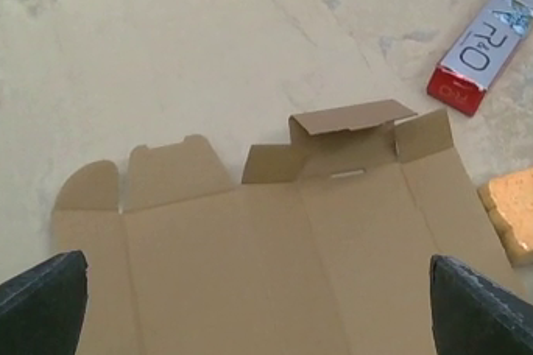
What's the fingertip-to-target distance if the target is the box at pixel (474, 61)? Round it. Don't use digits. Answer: Forty-four centimetres
